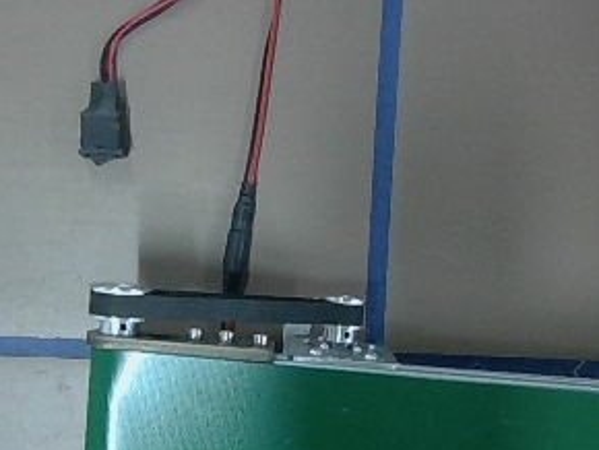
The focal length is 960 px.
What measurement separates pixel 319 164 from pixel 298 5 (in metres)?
0.078

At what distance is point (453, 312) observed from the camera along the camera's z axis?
1.596 feet

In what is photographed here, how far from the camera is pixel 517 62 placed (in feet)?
1.585

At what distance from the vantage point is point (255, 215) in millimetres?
482

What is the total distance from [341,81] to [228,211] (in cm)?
8.6

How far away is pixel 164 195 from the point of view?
0.481 meters

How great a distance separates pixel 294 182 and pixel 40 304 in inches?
5.58

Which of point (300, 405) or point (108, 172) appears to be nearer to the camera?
point (300, 405)

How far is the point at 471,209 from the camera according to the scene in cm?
48.5

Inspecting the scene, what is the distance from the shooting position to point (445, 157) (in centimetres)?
48.4

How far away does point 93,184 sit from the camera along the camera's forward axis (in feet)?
1.574

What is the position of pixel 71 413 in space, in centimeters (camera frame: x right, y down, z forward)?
(-11.7, 9.6, 48.3)

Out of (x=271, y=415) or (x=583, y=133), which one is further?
(x=583, y=133)

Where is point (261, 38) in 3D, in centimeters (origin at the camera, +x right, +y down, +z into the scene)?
(-1.9, -9.1, 47.9)

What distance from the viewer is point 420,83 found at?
0.482 m

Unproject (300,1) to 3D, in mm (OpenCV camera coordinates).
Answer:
(0, -109, 479)

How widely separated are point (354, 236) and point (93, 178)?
13.3 centimetres

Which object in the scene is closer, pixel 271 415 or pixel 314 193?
pixel 271 415

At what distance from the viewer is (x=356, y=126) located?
18.98 inches

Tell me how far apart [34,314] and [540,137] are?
27.0 cm

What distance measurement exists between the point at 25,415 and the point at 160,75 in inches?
7.29
